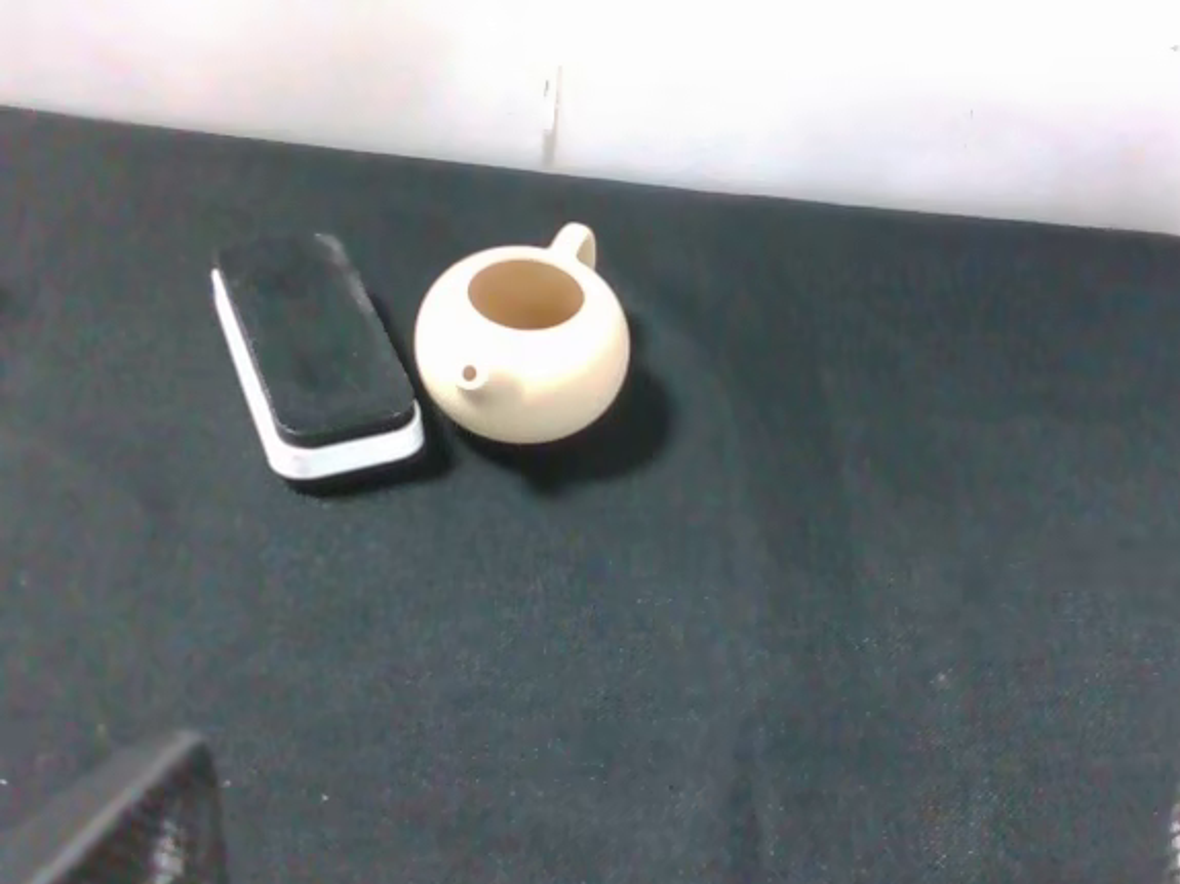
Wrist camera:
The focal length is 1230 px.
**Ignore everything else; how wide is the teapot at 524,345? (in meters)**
0.085 m

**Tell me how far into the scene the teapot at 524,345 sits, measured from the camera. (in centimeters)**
46.6 cm

